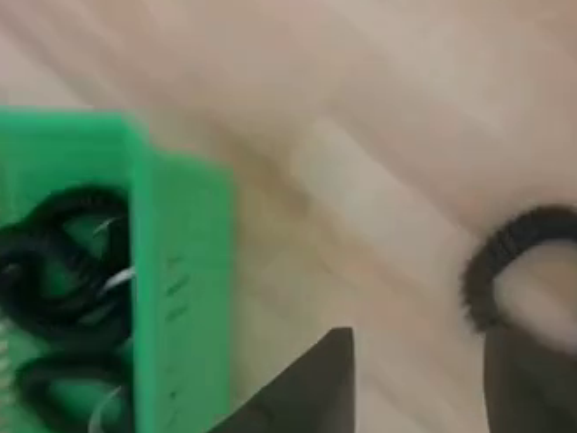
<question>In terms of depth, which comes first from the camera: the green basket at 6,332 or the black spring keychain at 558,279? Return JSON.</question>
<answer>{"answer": "black spring keychain"}</answer>
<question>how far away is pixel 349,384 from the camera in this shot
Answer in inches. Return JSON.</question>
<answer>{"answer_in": 3.5}</answer>
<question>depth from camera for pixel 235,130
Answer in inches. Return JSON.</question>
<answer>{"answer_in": 7.1}</answer>
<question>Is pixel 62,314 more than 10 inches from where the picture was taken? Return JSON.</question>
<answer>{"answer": false}</answer>
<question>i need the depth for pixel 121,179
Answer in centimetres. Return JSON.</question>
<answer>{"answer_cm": 19.4}</answer>
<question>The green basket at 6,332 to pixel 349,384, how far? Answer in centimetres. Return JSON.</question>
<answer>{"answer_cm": 17.0}</answer>
